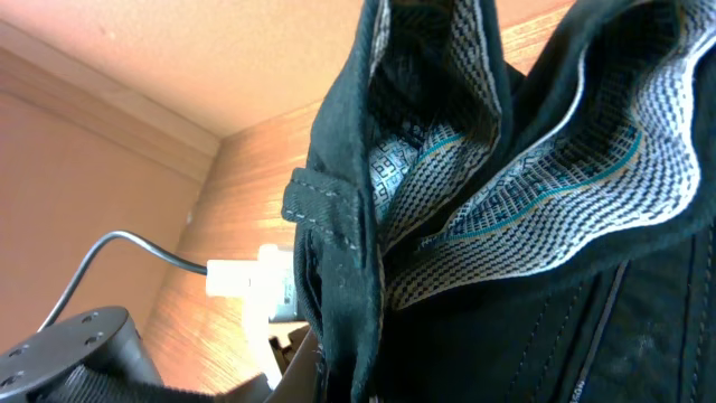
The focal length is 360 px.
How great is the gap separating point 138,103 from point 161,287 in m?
0.356

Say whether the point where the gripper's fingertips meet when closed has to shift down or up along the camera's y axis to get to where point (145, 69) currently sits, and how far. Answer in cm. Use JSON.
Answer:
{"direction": "up", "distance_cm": 24.5}

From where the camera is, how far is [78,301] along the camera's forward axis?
64.2 centimetres

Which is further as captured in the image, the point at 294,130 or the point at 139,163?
the point at 139,163

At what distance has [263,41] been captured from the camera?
1.432 feet

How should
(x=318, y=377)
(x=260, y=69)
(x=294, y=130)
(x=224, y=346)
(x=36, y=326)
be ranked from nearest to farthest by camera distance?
(x=318, y=377)
(x=224, y=346)
(x=260, y=69)
(x=294, y=130)
(x=36, y=326)

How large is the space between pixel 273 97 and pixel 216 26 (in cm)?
15.2

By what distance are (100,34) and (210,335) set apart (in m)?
0.454

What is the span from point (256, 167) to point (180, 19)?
243 mm

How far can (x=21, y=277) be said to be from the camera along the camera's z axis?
1.944 feet

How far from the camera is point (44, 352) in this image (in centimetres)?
15.1

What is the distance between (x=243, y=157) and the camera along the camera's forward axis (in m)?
0.667

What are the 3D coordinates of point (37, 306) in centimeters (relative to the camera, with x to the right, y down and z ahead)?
(-53.5, 17.8, 60.6)

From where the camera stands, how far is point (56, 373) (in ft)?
0.437

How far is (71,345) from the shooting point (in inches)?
5.97

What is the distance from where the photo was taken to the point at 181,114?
72.0 centimetres

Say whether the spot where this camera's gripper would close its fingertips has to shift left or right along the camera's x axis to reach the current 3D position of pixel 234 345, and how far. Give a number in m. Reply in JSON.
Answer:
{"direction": "left", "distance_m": 0.147}

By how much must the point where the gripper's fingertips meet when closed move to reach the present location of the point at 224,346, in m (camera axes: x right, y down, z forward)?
(-0.165, 0.150, 0.362)

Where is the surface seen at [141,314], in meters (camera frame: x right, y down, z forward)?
(-0.417, 0.222, 0.705)

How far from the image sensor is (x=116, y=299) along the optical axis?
679 millimetres

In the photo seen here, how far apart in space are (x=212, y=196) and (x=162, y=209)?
0.349ft

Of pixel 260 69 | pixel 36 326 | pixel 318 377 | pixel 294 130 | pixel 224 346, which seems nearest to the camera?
pixel 318 377

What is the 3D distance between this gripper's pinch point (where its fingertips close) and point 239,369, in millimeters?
379

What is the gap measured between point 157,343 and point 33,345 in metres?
0.532

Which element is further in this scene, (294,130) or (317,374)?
(294,130)

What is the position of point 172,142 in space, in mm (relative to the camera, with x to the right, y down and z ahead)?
(-365, -116, 726)

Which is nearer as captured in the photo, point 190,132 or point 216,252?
point 216,252
